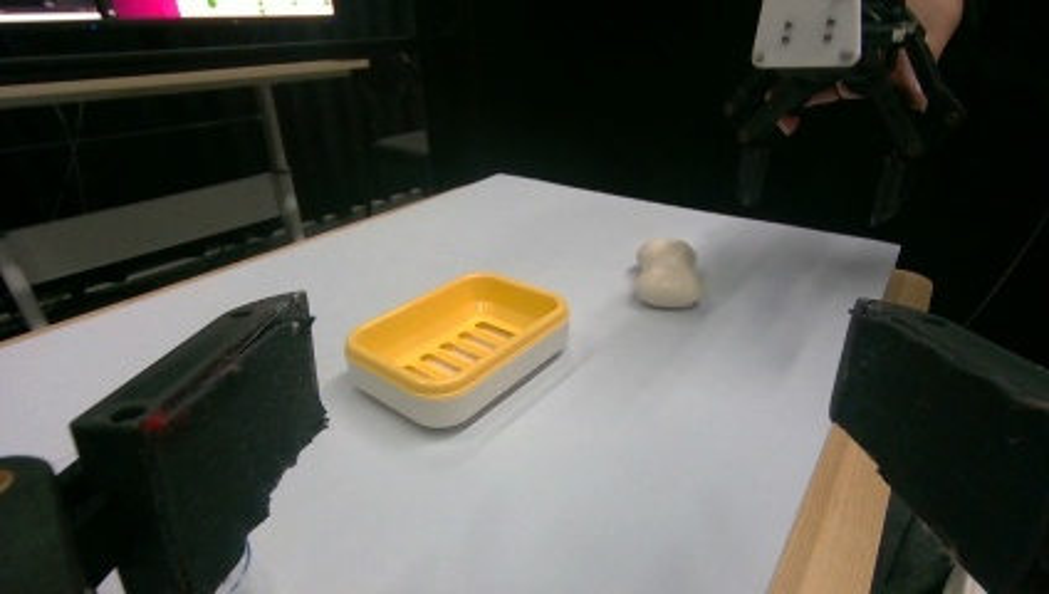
Input: If the soap were used as a stand-in for the size of the dish at (458, 345), would that overestimate or underestimate the size of the dish at (458, 345)?
Output: underestimate
Input: If both sat the same distance from one lamp, which of the dish at (458, 345) or the soap would cast the larger shadow?
Output: the dish
